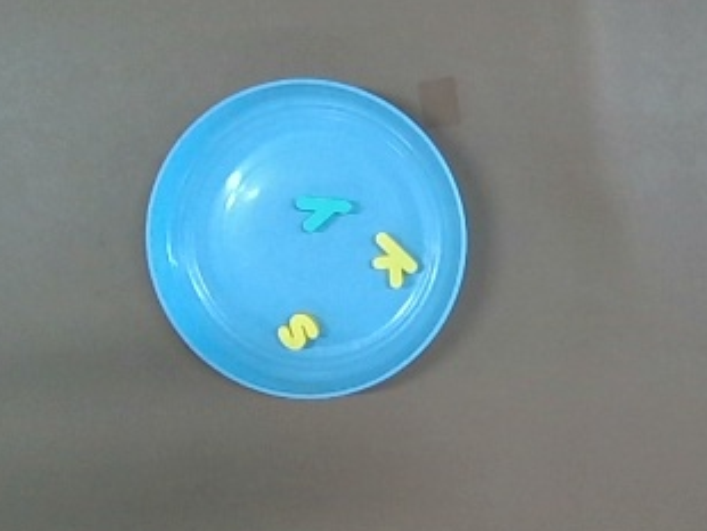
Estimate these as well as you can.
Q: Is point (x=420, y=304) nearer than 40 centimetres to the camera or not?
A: Nope
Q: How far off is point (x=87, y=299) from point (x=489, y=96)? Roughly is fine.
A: 29 centimetres
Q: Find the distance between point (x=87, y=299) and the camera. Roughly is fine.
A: 61 centimetres
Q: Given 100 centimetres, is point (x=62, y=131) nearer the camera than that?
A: Yep
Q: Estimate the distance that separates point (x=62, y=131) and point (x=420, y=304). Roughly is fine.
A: 25 centimetres
